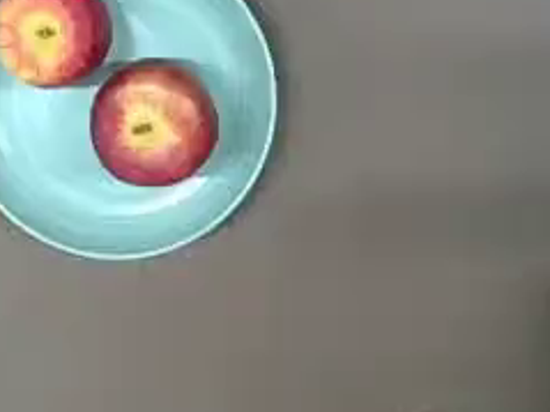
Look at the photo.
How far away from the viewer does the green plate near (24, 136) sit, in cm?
I'd estimate 57.0 centimetres.

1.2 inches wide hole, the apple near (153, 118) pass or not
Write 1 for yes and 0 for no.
0

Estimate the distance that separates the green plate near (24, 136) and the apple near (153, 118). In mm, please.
It comes to 105 millimetres.

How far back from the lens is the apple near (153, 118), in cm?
About 50.8 centimetres.

